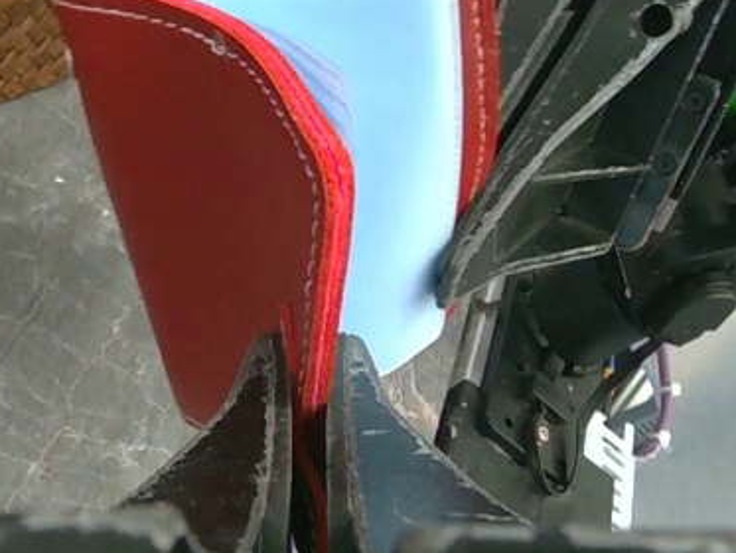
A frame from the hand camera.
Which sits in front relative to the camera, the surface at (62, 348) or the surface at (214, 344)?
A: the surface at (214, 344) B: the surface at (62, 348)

A

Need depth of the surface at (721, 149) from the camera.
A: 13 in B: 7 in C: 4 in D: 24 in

A

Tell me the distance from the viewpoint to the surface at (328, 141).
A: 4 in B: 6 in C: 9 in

A

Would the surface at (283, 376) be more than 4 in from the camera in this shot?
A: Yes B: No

A

